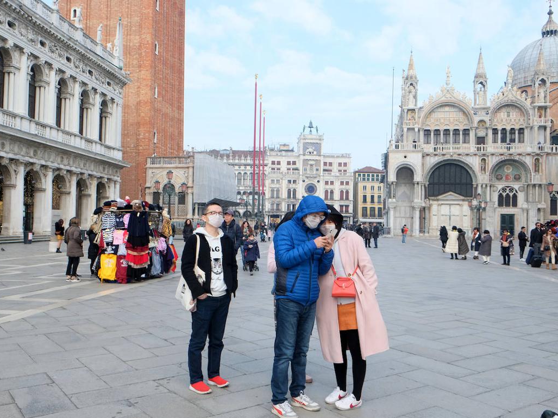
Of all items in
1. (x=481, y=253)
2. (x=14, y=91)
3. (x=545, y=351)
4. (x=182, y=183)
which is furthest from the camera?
(x=182, y=183)

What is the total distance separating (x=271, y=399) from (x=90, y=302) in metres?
5.42

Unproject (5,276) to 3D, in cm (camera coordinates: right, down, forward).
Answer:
(-646, 158, 1173)

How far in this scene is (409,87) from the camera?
49824 mm

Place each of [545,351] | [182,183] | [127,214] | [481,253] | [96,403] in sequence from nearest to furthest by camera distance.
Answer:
[96,403] < [545,351] < [127,214] < [481,253] < [182,183]

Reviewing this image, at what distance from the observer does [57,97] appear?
99.0ft

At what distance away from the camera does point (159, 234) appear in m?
12.6

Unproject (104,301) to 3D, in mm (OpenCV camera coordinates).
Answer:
(-3057, 1610, 8740)

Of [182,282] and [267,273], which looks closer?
[182,282]

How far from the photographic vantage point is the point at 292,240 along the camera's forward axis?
13.2ft

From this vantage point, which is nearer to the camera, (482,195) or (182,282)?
(182,282)

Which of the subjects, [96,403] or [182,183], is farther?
[182,183]

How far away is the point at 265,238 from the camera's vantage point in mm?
38706

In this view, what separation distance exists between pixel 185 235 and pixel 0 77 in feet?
41.9

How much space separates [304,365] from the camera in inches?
162

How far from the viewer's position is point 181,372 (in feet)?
15.8

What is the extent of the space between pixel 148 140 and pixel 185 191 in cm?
567

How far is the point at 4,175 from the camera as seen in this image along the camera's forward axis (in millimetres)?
24060

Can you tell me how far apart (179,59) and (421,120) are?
24.3m

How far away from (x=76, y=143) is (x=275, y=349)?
2956 centimetres

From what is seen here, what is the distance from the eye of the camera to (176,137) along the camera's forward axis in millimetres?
49848

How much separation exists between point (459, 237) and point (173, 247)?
1340 cm

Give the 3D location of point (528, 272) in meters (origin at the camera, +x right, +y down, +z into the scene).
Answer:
(7.85, 1.99, 16.17)
